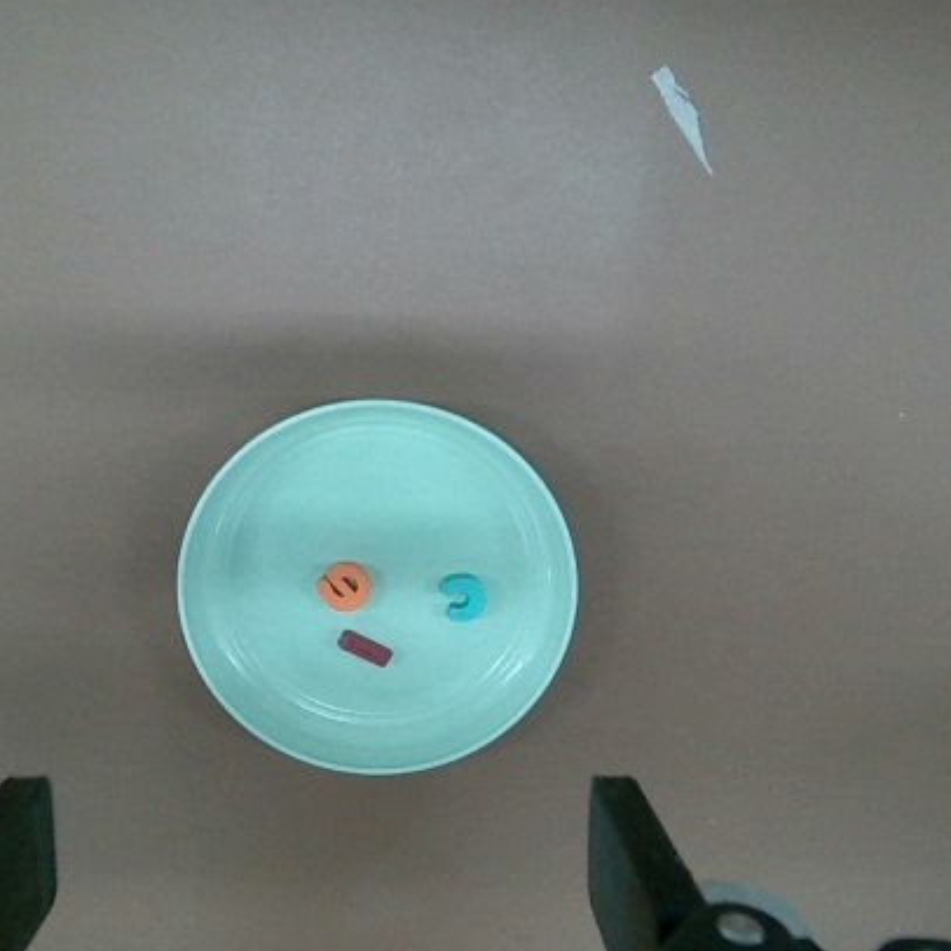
Query: Would you mind estimating how wide the green plate is, in meters? Number only.
Result: 0.197
Query: What is the depth value of the green plate, in meters? Number only.
Result: 0.484
